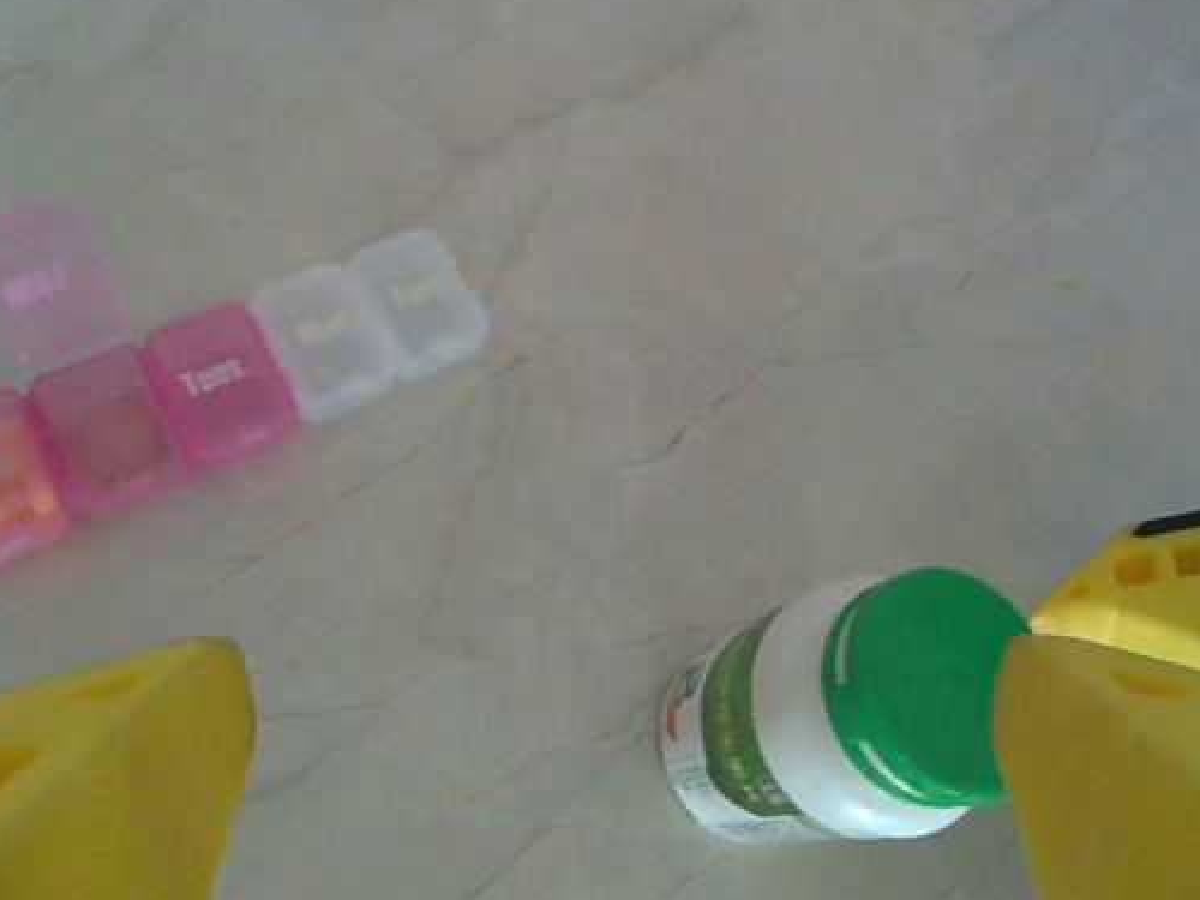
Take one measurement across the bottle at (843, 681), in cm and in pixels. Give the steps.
Real span ≈ 4.7 cm
Edge pixels: (840, 582), (848, 836)
Apparent span = √((848 - 840)² + (836 - 582)²) = 254 px
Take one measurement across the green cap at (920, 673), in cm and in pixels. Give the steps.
Real span ≈ 4.0 cm
Edge pixels: (904, 797), (935, 567)
Apparent span = √((935 - 904)² + (797 - 567)²) = 232 px
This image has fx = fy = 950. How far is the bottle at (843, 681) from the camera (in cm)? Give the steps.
Distance = focal length × real span / apparent span = 950 × 4.7 / 254 = 17.6 cm
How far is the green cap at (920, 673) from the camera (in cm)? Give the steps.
Distance = focal length × real span / apparent span = 950 × 4.0 / 232 = 16.4 cm
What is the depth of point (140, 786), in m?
0.073
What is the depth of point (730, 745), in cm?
20.0
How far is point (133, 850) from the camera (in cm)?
7.2
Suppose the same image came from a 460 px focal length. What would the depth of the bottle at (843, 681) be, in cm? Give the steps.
Distance = focal length × real span / apparent span = 460 × 4.7 / 254 = 8.5 cm
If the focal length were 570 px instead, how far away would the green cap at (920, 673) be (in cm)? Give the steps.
Distance = focal length × real span / apparent span = 570 × 4.0 / 232 = 9.8 cm
